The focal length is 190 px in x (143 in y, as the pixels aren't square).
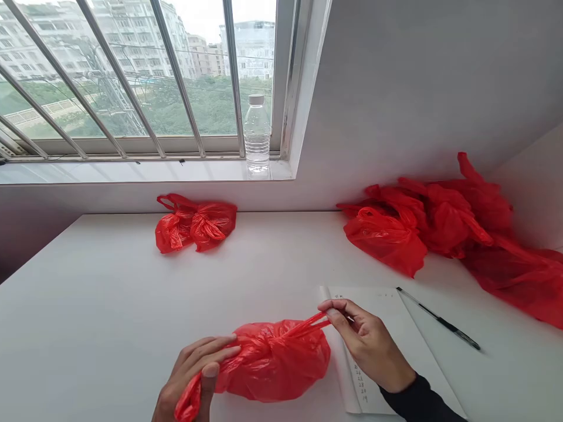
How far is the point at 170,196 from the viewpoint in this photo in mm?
512

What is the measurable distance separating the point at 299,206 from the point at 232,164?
29.2cm

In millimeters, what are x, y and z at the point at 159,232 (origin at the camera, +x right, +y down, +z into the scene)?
(-319, 76, 447)

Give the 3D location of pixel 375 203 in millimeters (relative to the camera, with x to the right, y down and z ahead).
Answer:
(263, -28, 568)

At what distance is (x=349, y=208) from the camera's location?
61.4 cm

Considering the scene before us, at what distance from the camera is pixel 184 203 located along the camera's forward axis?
518mm

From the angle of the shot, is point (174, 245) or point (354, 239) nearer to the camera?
point (174, 245)

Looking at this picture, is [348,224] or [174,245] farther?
[348,224]

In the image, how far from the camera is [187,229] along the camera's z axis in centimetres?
48.7

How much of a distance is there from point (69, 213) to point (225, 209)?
58.8cm

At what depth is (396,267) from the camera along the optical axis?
0.465 metres

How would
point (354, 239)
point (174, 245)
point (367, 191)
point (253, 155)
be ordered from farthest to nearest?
point (367, 191) > point (354, 239) > point (253, 155) > point (174, 245)

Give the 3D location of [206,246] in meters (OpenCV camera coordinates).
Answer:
(-0.198, 0.122, 0.464)

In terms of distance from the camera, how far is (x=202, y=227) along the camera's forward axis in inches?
18.75

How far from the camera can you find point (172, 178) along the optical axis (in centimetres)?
61.8

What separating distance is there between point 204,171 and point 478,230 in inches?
28.88

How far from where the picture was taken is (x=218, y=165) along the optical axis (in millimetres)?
602

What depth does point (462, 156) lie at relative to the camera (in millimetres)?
465

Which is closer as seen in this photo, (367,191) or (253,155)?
(253,155)

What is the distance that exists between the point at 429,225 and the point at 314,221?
0.280 metres

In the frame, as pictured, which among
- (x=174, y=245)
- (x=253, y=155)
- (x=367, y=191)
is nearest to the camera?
(x=174, y=245)

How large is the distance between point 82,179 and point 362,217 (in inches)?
37.70

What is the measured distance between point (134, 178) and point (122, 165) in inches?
2.69
